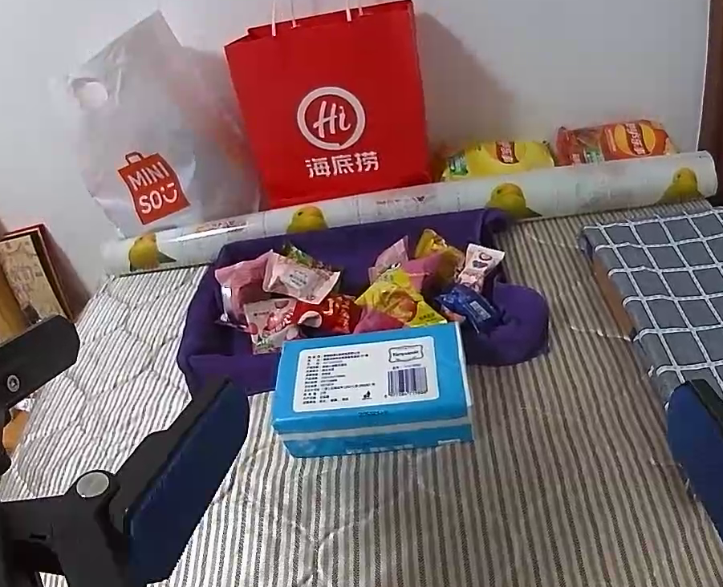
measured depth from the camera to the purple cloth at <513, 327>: 42.4 cm
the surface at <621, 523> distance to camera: 29.9 cm
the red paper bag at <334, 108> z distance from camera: 57.2 cm
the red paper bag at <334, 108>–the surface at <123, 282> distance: 40.2 cm
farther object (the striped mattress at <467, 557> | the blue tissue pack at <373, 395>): the blue tissue pack
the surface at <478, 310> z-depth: 43.5 cm
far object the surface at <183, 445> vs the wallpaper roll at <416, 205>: the wallpaper roll at <416, 205>
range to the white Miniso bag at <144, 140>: 57.8 cm
